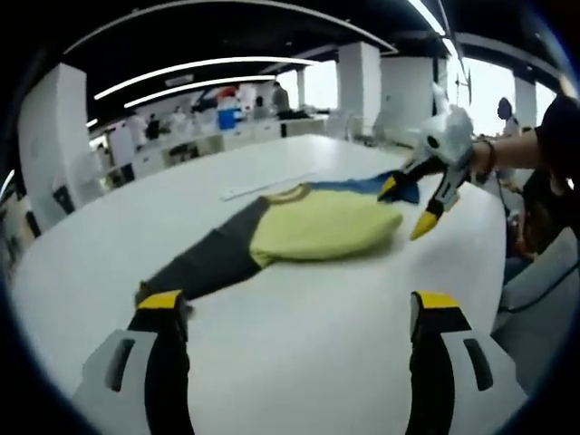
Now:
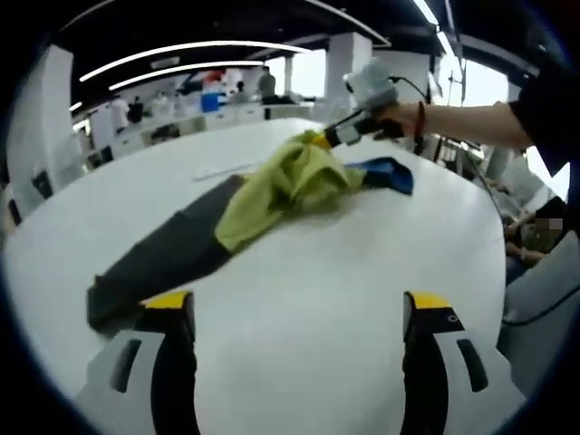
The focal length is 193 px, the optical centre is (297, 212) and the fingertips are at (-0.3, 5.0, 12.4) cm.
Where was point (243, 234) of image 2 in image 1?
[273, 250]
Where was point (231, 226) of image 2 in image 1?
[262, 242]
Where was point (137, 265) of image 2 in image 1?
[178, 276]
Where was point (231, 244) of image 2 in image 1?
[262, 259]
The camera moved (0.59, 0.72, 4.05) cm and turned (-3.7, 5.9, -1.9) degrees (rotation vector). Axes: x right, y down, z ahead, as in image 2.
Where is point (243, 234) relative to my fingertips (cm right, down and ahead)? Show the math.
Match in image 1: (273, 250)
Lens distortion: too large to triangulate
Estimated depth: about 23.2 cm
Right of the camera: about -6.7 cm
Down from the camera: about 2.7 cm
Offset = (right, down, depth) - fingertips = (-6.7, 2.7, 23.2) - (-0.3, 5.0, 12.4) = (-6.4, -2.3, 10.8) cm
Between the fingers? no
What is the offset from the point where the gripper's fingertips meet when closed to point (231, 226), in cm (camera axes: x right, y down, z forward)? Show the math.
Match in image 1: (262, 242)
Lens distortion: too large to triangulate
Estimated depth: about 22.9 cm
Right of the camera: about -8.1 cm
Down from the camera: about 1.7 cm
Offset = (right, down, depth) - fingertips = (-8.1, 1.7, 22.9) - (-0.3, 5.0, 12.4) = (-7.8, -3.3, 10.5) cm
Between the fingers? no
